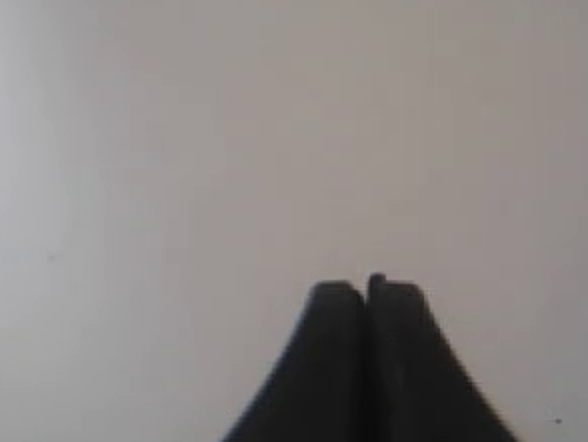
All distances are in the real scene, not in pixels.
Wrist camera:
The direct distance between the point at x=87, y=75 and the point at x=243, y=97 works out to 5.7 cm.
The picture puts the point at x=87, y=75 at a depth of 34.4 cm.
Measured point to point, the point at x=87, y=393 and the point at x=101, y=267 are 4.0 cm apart.
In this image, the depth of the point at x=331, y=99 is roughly 32.8 cm.
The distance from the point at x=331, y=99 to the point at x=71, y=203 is 9.0 cm.
